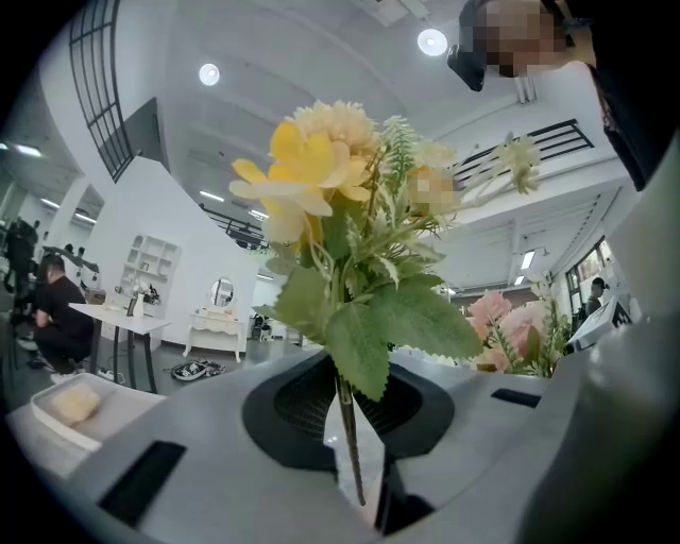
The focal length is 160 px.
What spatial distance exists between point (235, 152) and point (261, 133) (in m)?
1.280

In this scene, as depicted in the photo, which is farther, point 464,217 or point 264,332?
point 264,332

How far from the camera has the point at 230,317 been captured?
261.3 cm

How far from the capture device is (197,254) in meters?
2.444

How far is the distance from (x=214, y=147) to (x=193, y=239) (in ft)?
12.935

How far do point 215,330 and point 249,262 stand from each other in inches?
61.52

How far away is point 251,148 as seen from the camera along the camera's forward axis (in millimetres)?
4033

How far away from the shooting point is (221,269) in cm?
279.1

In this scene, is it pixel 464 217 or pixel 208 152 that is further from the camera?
pixel 208 152

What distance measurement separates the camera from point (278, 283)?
5584 mm

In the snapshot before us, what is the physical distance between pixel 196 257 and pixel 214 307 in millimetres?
1013

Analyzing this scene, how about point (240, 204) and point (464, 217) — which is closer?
point (464, 217)

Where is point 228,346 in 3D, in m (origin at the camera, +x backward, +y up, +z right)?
(-2.460, -1.412, -2.069)

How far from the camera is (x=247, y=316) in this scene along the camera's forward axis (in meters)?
2.917

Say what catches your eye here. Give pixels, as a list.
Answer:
- yellow blooms [316, 167]
- thin stem [350, 441]

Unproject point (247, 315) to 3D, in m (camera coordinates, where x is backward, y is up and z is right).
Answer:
(-2.920, -0.896, -1.893)

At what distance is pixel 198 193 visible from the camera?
544.5cm

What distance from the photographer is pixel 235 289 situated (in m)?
2.919
